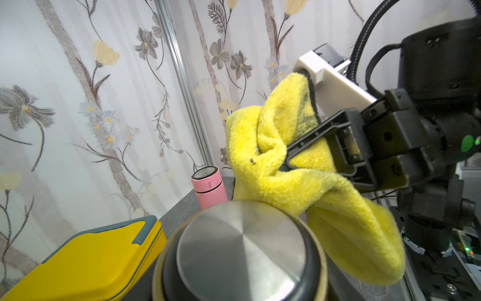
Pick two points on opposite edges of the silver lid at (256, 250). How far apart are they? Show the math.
Physical size ≈ 5.2 cm
Opposite edges: (177, 250), (305, 250)
Apparent size = 305 - 177 = 128 px
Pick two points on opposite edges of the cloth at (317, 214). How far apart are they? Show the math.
Physical size ≈ 15.4 cm
Opposite edges: (250, 106), (356, 276)
Apparent size = √((356 - 250)² + (276 - 106)²) = 200 px
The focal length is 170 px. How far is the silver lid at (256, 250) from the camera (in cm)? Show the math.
Distance from the camera = focal length × physical size / apparent size = 170 × 5.2 / 128 = 6.9 cm
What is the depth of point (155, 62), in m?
0.699
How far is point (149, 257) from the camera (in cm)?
32.5
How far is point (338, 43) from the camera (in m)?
0.545
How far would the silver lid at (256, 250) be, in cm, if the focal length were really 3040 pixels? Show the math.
Distance from the camera = focal length × physical size / apparent size = 3040 × 5.2 / 128 = 123.5 cm
